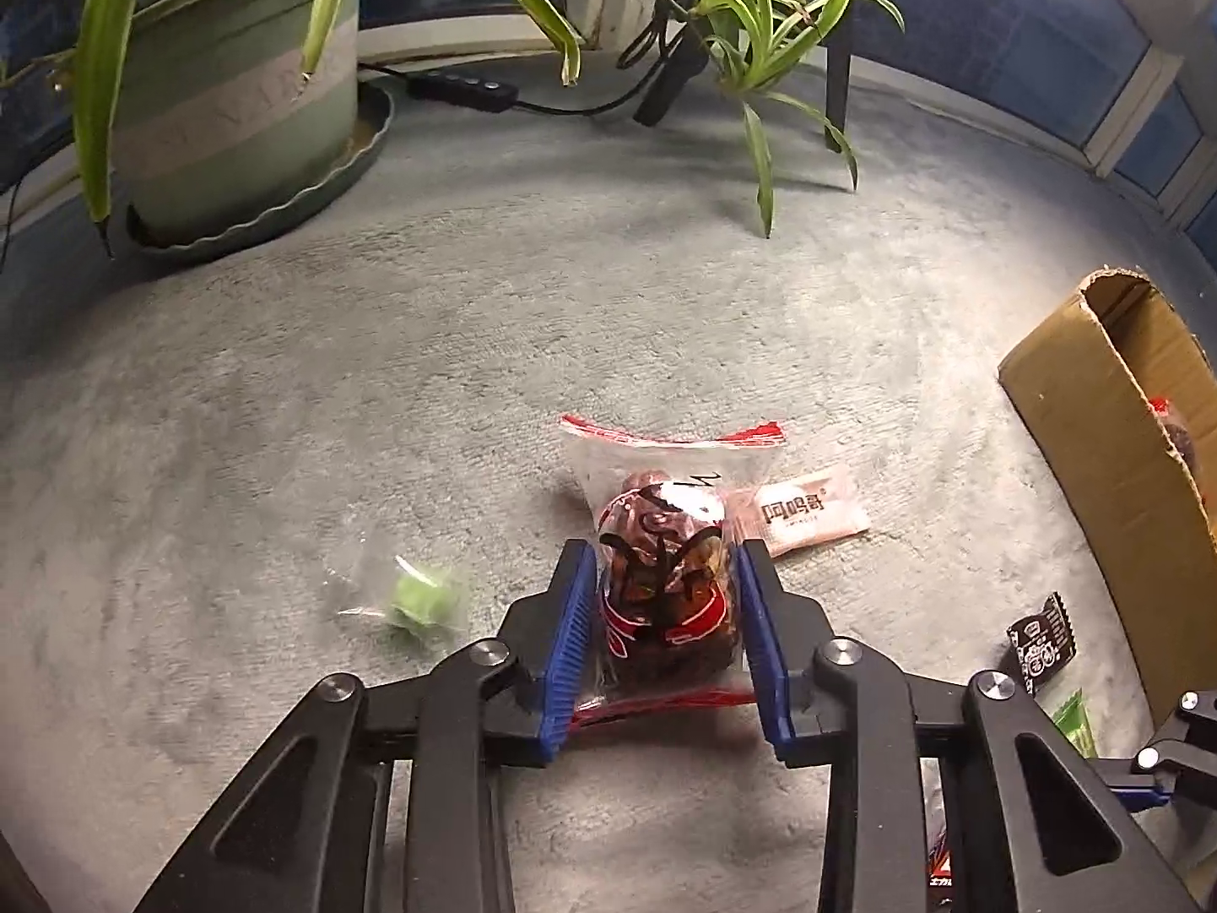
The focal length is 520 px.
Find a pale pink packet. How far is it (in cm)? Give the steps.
Pixel: (813, 508)
Edge pixels: (788, 480), (807, 546)
Span in the image = √((807 − 788)² + (546 − 480)²) = 69 px
True span ≈ 2.0 cm
Depth = focal length × true span ÷ span in the image = 520 × 2.0 ÷ 69 = 15.1 cm
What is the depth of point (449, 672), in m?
0.07
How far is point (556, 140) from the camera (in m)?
0.23
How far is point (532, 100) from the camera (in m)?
0.25
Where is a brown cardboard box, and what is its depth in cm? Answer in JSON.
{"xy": [1080, 379], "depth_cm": 16.0}
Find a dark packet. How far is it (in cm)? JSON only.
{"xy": [1043, 638], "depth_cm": 13.2}
